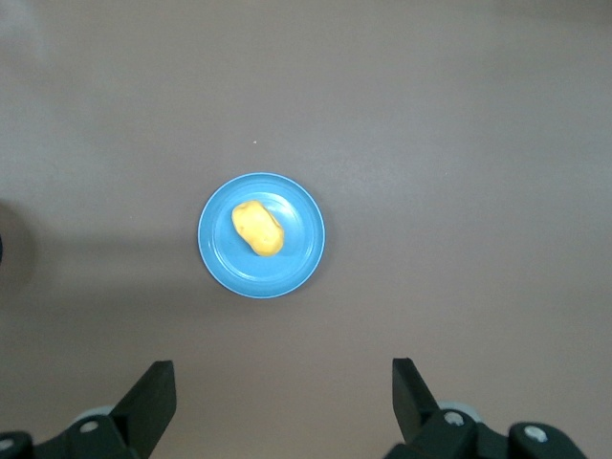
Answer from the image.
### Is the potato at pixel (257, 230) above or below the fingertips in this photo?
above

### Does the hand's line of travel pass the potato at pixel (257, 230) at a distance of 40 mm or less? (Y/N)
N

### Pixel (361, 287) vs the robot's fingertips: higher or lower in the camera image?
higher

